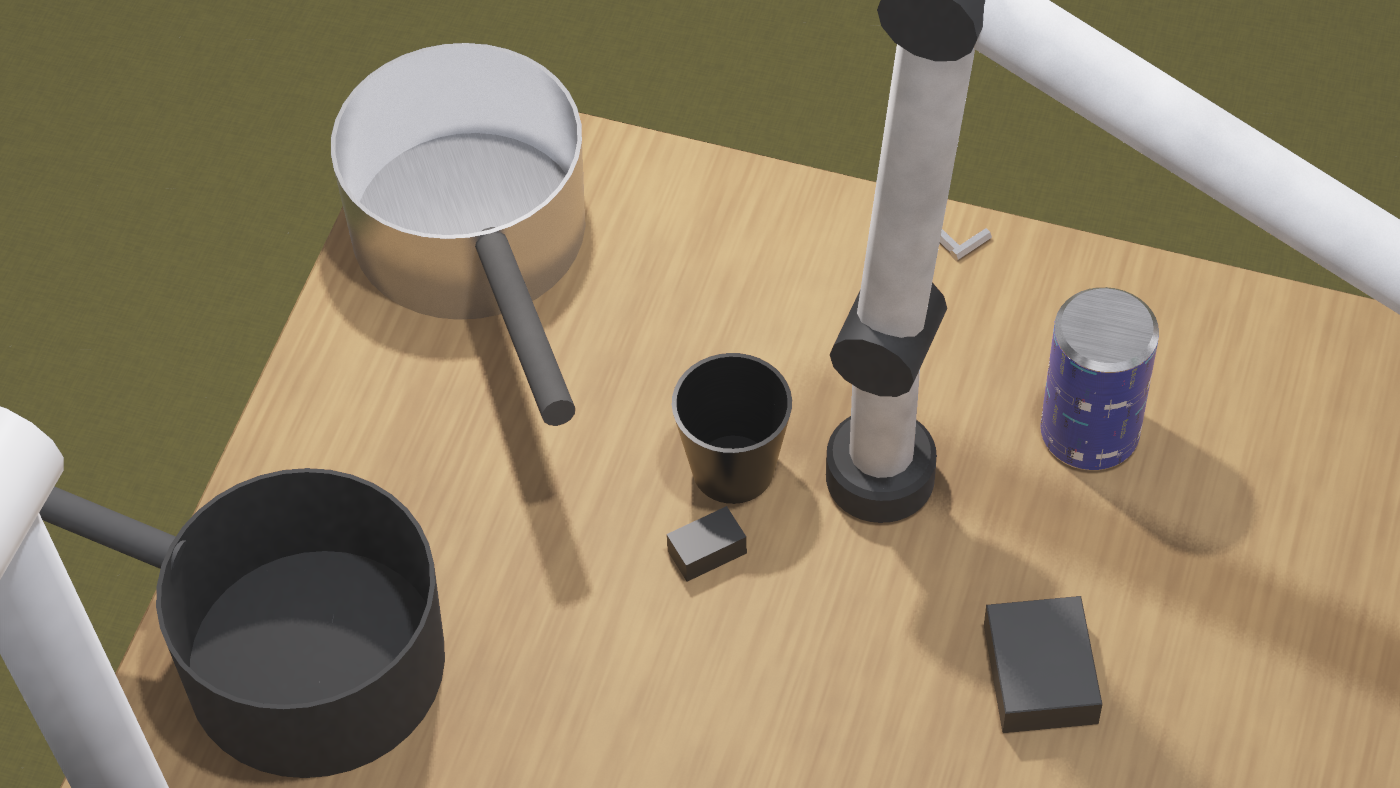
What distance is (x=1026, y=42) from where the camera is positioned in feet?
4.92

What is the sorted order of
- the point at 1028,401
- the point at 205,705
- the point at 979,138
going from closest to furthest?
the point at 205,705 < the point at 1028,401 < the point at 979,138

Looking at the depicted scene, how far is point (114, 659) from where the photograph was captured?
8.475ft

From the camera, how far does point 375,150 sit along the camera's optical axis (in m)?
2.06

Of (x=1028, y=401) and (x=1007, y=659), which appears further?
(x=1028, y=401)

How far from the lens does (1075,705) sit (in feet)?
5.90

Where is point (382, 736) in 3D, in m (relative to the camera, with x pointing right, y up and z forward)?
(-0.196, -0.211, 1.801)

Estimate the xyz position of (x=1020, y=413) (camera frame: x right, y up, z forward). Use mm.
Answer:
(214, -13, 1955)

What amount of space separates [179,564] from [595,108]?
1.20 meters

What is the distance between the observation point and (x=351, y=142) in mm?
2018

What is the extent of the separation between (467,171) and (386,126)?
0.218 feet

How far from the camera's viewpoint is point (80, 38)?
2994 mm

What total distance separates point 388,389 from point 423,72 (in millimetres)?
229

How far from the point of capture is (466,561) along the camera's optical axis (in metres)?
1.90

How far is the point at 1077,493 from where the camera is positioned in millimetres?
1918

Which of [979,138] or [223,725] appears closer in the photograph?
[223,725]

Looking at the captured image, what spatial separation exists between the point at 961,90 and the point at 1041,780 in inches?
18.47
